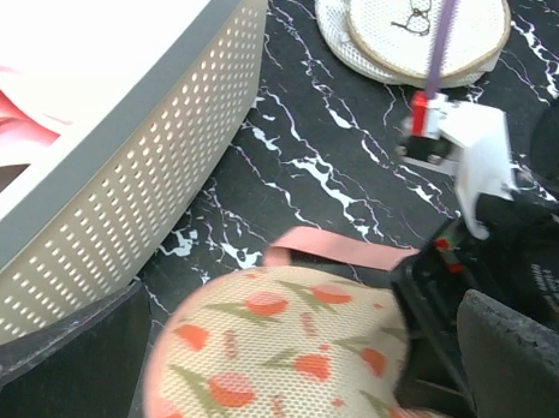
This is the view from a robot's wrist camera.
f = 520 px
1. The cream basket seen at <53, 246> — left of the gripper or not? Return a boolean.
True
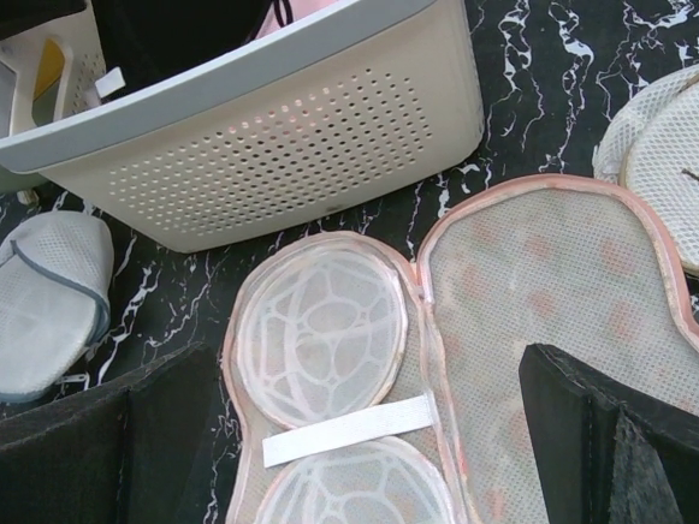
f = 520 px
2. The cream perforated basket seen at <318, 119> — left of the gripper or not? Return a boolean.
True
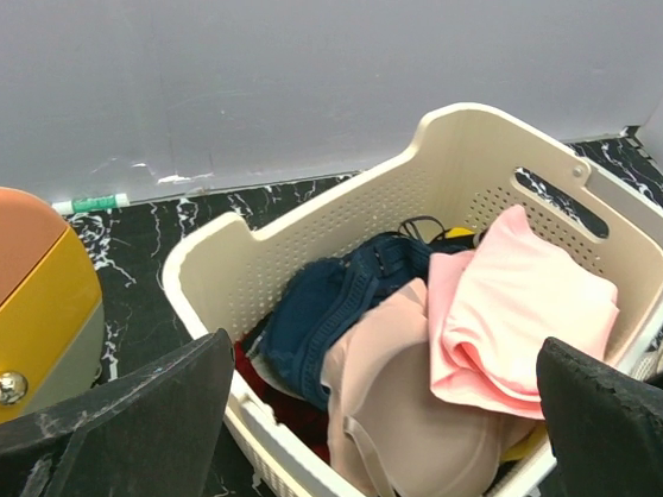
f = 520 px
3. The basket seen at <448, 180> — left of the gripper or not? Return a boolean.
False
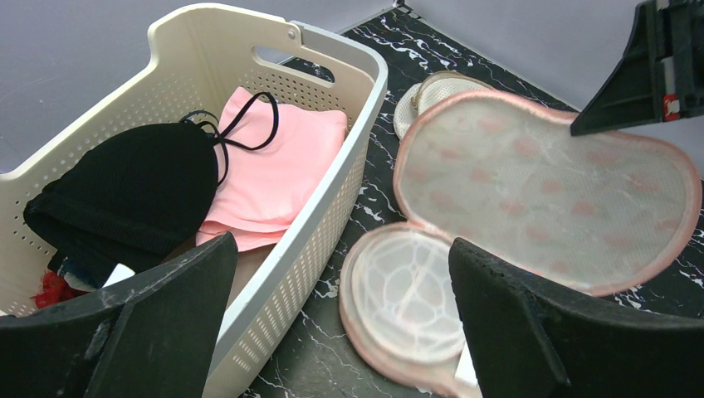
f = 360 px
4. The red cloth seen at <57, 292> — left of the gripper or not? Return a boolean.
True
